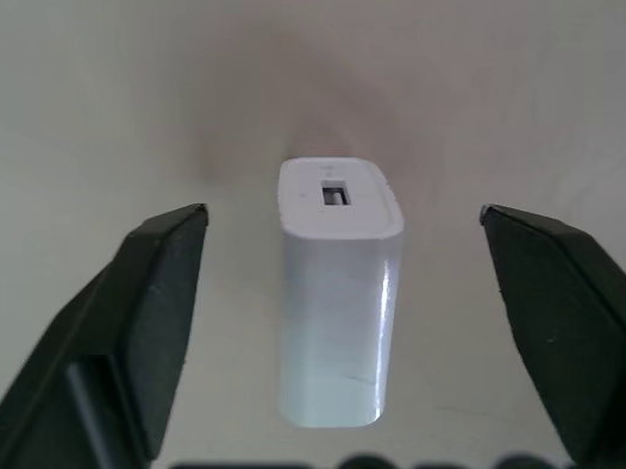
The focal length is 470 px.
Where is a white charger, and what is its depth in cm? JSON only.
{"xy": [342, 222], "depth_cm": 9.8}
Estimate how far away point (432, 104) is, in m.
0.116
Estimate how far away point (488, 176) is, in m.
0.124
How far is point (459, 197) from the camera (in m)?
0.125
